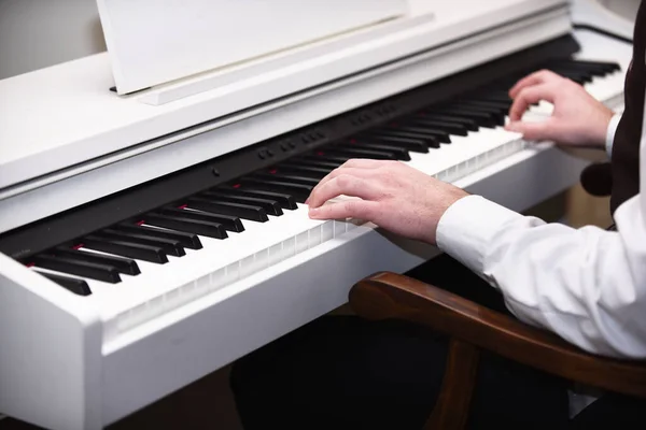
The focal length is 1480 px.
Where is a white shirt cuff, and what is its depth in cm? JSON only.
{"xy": [472, 229], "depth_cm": 150.4}
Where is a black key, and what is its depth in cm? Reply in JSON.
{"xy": [78, 268], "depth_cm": 149.2}
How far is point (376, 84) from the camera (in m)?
1.925
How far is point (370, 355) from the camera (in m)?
1.631
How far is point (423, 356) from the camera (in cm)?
161.5
